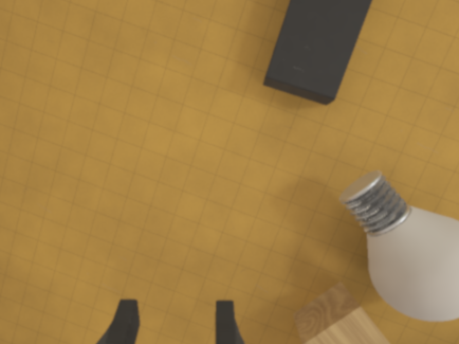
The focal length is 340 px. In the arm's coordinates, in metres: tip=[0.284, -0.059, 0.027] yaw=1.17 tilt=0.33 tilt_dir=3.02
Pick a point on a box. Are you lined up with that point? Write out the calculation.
Box: pixel (320, 31)
Spot straight below the gripper: (210, 234)
Error right in the picture: about 0.058 m
Error up in the picture: about 0.116 m
Picture right, in the arm's axes = (cos(yaw), sin(yaw)) = (cos(1.17), sin(1.17)) = (0.390, 0.921)
Picture up, in the arm's axes = (-sin(yaw), cos(yaw)) = (-0.921, 0.390)
Move = error right * picture right + error up * picture up = 0.058 * (0.390, 0.921) + 0.116 * (-0.921, 0.390) = (-0.084, 0.099) m
New position = tip + move = (0.284, -0.059) + (-0.084, 0.099) = (0.200, 0.040) m
Length of the move = sqrt((-0.084)^2 + 0.099^2) = 0.130 m
Lined up (within 0.02 m)? 0.130 >= 0.02, so no
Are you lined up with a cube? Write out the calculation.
Cube: pixel (343, 339)
Spot straight below the gripper: (210, 234)
Error right in the picture: about 0.078 m
Error up in the picture: about -0.048 m
Picture right, in the arm's axes = (cos(yaw), sin(yaw)) = (cos(1.17), sin(1.17)) = (0.390, 0.921)
Picture up, in the arm's axes = (-sin(yaw), cos(yaw)) = (-0.921, 0.390)
Move = error right * picture right + error up * picture up = 0.078 * (0.390, 0.921) + (-0.048) * (-0.921, 0.390) = (0.075, 0.053) m
New position = tip + move = (0.284, -0.059) + (0.075, 0.053) = (0.359, -0.006) m
Length of the move = sqrt(0.075^2 + 0.053^2) = 0.092 m
Lined up (within 0.02 m)? 0.092 >= 0.02, so no
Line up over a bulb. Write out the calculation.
Bulb: pixel (419, 253)
Spot straight below the gripper: (210, 234)
Error right in the picture: about 0.106 m
Error up in the picture: about 0.006 m (measured in the arm's xy plane; from this camera angle, the point appears below the landing spot)
Picture right, in the arm's axes = (cos(yaw), sin(yaw)) = (cos(1.17), sin(1.17)) = (0.390, 0.921)
Picture up, in the arm's axes = (-sin(yaw), cos(yaw)) = (-0.921, 0.390)
Move = error right * picture right + error up * picture up = 0.106 * (0.390, 0.921) + 0.006 * (-0.921, 0.390) = (0.036, 0.100) m
New position = tip + move = (0.284, -0.059) + (0.036, 0.100) = (0.320, 0.041) m
Length of the move = sqrt(0.036^2 + 0.100^2) = 0.106 m
Lined up before the move (within 0.02 m)? 0.106 >= 0.02, so no
